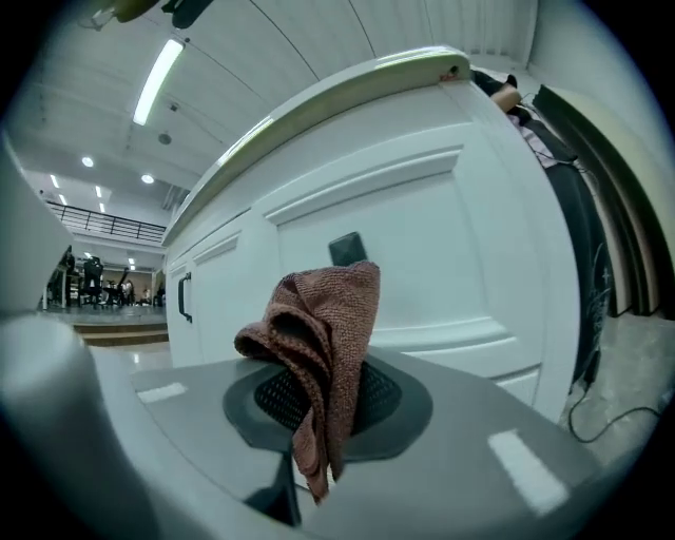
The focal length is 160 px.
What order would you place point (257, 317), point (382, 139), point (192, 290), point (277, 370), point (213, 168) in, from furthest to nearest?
1. point (192, 290)
2. point (213, 168)
3. point (257, 317)
4. point (382, 139)
5. point (277, 370)

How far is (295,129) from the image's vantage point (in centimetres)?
19.0

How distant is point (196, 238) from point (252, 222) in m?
0.26

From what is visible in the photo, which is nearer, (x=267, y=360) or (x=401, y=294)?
(x=267, y=360)

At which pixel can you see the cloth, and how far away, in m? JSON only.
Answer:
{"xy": [315, 339], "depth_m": 0.074}

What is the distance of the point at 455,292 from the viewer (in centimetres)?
10.4

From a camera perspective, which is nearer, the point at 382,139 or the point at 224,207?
the point at 382,139

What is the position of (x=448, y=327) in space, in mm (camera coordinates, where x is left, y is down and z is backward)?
(-84, 49, -102)

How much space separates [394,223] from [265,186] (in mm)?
196

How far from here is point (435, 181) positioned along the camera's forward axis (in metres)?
0.12

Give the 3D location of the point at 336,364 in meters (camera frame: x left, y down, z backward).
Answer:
(0.000, 0.052, -0.073)

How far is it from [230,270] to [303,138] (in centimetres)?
23.6

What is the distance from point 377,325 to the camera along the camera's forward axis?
128 mm

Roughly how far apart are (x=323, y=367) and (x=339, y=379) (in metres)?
0.01

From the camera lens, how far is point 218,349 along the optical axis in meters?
0.24

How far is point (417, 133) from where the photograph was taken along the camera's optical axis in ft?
0.39

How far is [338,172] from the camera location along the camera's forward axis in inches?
5.88

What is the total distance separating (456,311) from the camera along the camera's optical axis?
0.10 meters
